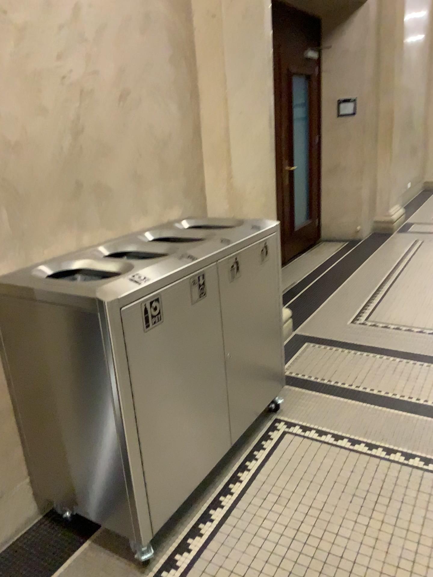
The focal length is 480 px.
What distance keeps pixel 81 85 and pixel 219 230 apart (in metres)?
0.86

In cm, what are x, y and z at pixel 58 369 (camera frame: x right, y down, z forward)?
(-52, 27, 156)

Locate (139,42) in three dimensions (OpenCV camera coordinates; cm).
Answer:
(-35, -112, 219)

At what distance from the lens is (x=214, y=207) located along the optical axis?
271 cm

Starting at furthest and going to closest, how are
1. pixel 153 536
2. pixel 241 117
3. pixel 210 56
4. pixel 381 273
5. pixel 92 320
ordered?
pixel 381 273 → pixel 241 117 → pixel 210 56 → pixel 153 536 → pixel 92 320

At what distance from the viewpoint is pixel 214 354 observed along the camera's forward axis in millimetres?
1909

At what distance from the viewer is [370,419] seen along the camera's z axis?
2.39m

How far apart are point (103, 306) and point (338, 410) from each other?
157 cm

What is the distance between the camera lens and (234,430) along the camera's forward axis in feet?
7.04

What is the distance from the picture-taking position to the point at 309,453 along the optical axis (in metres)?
2.19

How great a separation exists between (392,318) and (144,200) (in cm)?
216

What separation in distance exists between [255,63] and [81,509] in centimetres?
250

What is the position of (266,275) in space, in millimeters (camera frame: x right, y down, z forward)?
(225, -55, 2219)

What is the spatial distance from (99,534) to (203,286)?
1036 mm

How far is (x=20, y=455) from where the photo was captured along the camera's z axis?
6.07 ft

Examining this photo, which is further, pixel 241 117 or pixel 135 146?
pixel 241 117

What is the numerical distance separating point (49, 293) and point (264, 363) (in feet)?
3.79

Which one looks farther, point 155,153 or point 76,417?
point 155,153

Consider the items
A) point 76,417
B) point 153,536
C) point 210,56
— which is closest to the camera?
point 76,417

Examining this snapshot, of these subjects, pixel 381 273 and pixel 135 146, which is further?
pixel 381 273

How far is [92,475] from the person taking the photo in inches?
64.8

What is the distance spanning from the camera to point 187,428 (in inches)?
70.4

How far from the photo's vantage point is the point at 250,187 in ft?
9.56
